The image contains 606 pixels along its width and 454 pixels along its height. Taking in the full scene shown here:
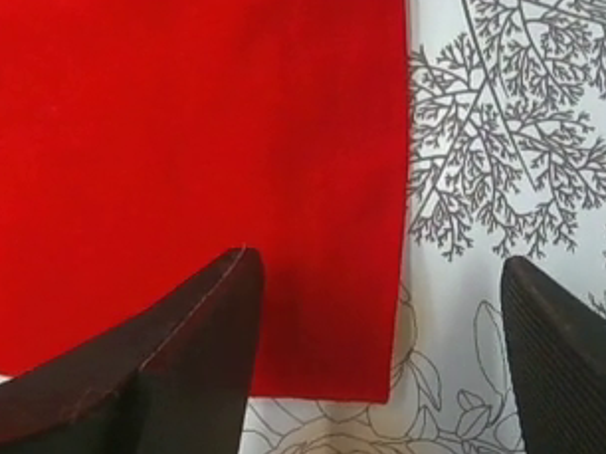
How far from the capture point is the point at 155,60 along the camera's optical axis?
17.1 cm

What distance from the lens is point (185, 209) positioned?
0.568ft

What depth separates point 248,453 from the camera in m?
0.178

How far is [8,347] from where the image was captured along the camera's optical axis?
182 millimetres

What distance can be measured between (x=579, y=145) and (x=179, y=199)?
87 mm

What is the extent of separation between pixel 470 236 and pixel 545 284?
0.150ft

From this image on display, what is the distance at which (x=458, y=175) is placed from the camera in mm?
165

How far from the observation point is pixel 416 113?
0.166 m

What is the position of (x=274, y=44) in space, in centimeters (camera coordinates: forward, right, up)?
(16.6, -0.6, 3.9)

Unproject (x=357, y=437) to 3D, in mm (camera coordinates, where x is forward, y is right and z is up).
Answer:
(174, 12, -46)

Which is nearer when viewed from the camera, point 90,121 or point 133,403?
point 133,403

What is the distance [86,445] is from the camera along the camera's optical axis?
6.8cm

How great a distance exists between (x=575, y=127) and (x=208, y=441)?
0.100 metres

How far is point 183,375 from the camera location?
3.83 inches

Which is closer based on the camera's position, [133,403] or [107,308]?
[133,403]

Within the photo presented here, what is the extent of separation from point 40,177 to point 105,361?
3.71 inches

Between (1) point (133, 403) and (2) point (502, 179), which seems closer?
(1) point (133, 403)

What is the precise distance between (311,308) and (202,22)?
0.216ft

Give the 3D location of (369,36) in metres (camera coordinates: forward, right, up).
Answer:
(0.164, 0.014, 0.041)

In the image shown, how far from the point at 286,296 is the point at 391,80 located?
0.052 metres

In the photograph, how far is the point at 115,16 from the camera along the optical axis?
0.564ft
